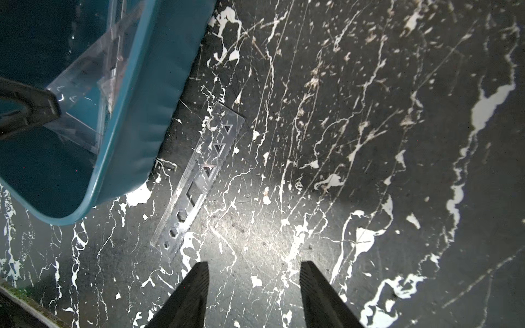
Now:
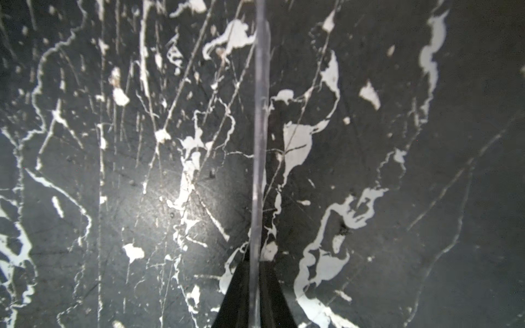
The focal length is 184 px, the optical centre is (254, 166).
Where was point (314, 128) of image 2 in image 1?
[376, 233]
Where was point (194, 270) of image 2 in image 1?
[290, 301]
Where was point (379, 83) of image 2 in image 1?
[419, 215]
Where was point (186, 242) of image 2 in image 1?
[288, 282]
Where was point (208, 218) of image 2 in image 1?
hidden
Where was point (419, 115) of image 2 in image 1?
[447, 236]
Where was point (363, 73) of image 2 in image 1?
[408, 208]
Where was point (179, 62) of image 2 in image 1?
[300, 189]
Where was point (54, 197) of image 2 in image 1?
[220, 242]
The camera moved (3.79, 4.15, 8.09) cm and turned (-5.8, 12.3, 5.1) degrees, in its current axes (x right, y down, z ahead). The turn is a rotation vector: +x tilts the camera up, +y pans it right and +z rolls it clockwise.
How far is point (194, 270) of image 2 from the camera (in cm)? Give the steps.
Same point in image 1: (290, 301)
Lens distortion: small, but non-square pixels can throw off triangulation
Depth ≈ 10.1 cm
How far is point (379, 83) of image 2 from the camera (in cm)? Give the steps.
Same point in image 1: (419, 215)
Lens distortion: small, but non-square pixels can throw off triangulation
Depth ≈ 7.7 cm
